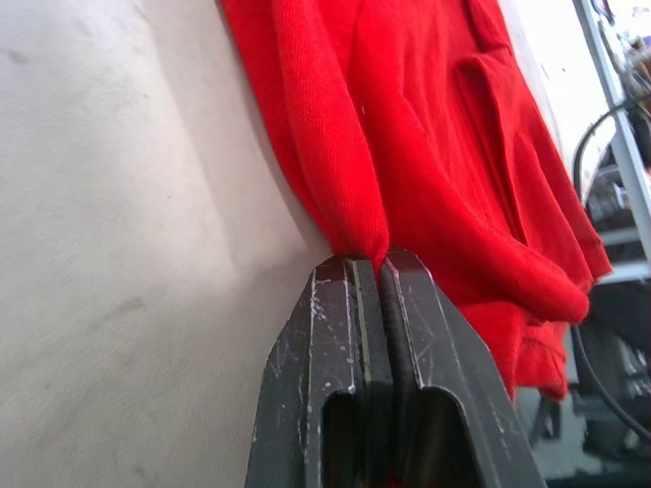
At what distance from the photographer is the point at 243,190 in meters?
0.096

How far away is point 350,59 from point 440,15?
0.278 ft

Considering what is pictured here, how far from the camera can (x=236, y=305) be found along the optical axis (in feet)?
0.279

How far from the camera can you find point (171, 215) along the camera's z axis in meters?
0.081

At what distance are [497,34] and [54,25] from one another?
0.639 feet

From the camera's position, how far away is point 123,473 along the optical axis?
6.5 cm

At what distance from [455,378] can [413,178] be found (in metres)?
0.054

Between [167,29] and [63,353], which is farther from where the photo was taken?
[167,29]

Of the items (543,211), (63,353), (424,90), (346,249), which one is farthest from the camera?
(543,211)

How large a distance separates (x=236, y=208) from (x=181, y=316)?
28mm

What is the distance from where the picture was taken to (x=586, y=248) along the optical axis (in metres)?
0.194

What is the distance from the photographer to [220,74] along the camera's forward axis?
0.097m

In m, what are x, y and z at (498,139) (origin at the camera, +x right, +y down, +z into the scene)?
(0.073, -0.042, 0.167)

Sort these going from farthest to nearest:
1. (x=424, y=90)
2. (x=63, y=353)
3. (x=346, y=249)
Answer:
1. (x=424, y=90)
2. (x=346, y=249)
3. (x=63, y=353)

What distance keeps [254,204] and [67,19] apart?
0.167 ft

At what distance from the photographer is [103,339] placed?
67 millimetres

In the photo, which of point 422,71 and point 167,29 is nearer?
point 167,29

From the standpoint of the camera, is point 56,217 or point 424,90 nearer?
point 56,217

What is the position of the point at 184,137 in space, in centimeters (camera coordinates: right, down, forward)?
(-3.1, -2.3, 8.9)

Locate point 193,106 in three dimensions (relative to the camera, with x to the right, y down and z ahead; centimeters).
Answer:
(-3.0, -3.1, 9.3)

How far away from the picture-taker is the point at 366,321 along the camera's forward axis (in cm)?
6.6

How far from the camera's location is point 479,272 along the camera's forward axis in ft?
0.324

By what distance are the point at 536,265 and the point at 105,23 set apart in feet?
0.373
